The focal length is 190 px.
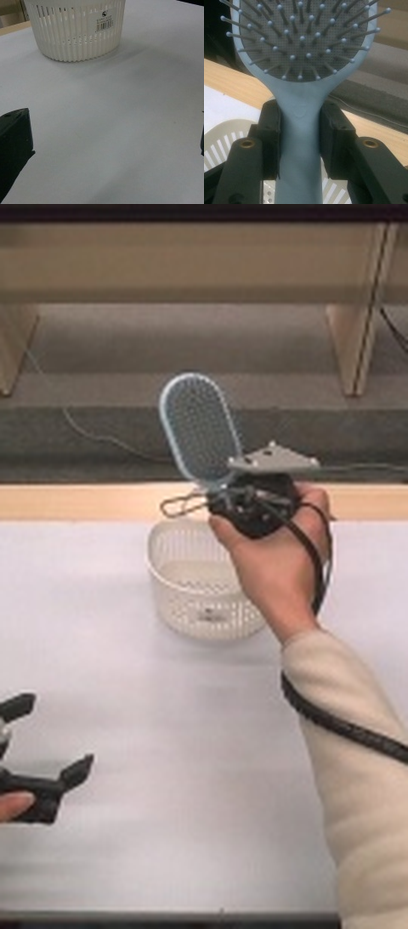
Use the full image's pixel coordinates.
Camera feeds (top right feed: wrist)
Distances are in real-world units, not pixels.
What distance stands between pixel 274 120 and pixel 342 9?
5.5cm

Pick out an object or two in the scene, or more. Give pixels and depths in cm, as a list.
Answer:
- white slotted basket (213, 149): 17.6 cm
- pale blue hairbrush (302, 67): 8.6 cm

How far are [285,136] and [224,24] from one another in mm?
1517

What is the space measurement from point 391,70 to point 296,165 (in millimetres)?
1840

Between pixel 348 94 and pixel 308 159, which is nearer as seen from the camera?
pixel 308 159

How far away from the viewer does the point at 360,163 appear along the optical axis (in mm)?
67

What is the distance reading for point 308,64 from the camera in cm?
8.6

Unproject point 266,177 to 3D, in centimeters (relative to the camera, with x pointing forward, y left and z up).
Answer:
(7.8, 1.7, -3.3)

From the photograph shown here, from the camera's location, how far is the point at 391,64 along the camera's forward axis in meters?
1.818

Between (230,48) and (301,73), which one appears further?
(230,48)

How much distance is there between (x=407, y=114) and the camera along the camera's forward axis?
1.342m

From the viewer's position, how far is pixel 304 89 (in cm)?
8.8

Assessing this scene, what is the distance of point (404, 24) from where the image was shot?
1.274 metres

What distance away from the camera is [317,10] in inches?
3.14

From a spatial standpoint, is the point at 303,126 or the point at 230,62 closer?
the point at 303,126

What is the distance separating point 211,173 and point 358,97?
1.431 metres

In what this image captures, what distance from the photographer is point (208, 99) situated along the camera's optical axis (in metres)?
0.335

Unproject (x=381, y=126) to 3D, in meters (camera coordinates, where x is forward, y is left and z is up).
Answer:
(0.364, -0.138, -0.047)
